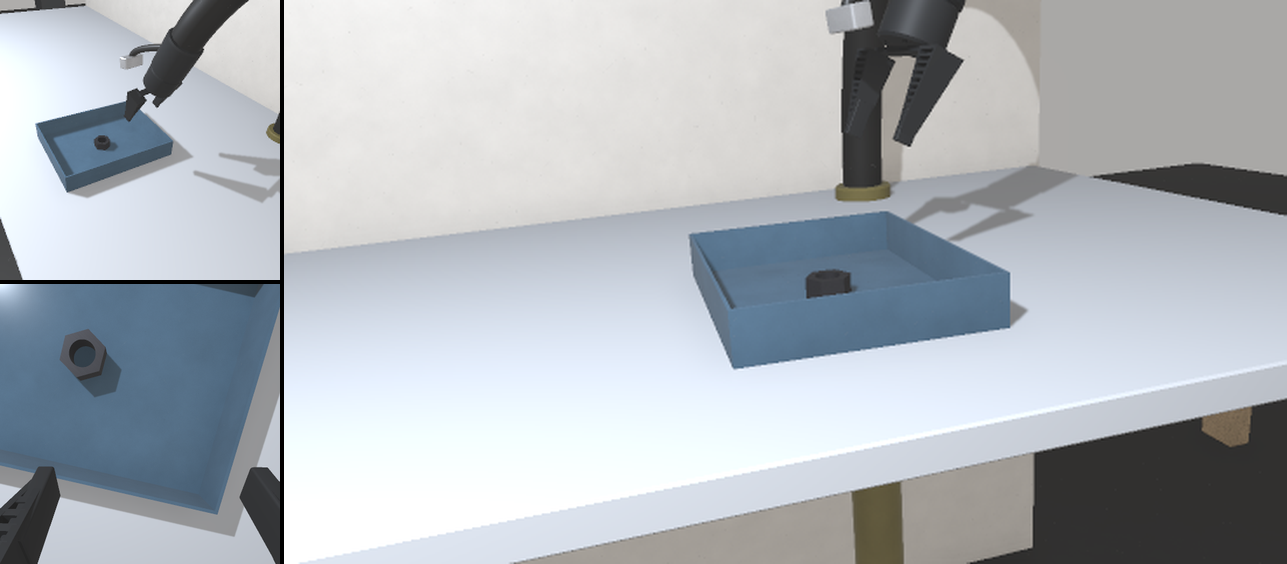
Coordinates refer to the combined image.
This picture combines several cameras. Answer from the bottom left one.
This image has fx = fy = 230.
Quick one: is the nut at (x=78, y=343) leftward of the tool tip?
Yes.
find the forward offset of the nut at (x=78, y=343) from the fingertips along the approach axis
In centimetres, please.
15.5 centimetres.
